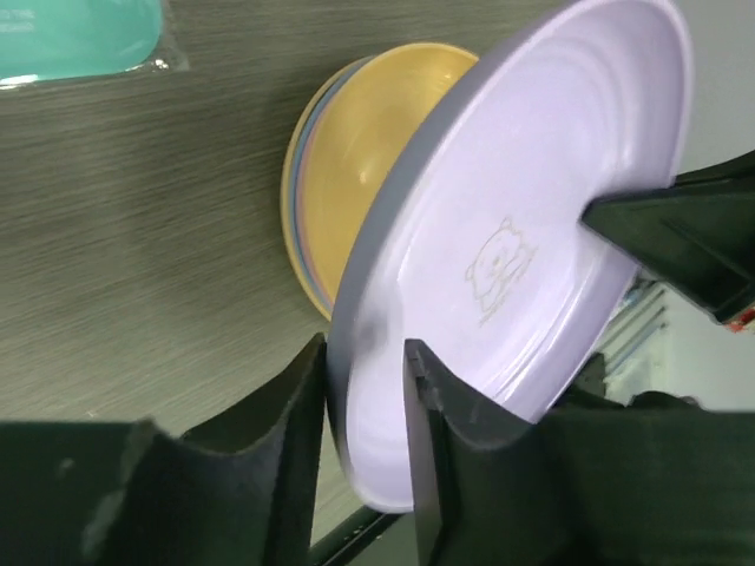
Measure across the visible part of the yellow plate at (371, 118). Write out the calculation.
True span ~ 13.8 cm
Edge pixels: (308, 238), (425, 43)
Span in pixels = sqrt((425 - 308)**2 + (238 - 43)**2) = 227 px
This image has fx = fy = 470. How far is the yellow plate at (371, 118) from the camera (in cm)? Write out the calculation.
Depth = focal length * true span / span in pixels = 470 * 13.8 / 227 = 28.6 cm
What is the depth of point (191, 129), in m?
0.25
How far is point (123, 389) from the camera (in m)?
0.25
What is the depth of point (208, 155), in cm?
26.1
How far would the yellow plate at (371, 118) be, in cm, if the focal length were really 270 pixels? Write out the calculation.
Depth = focal length * true span / span in pixels = 270 * 13.8 / 227 = 16.4 cm
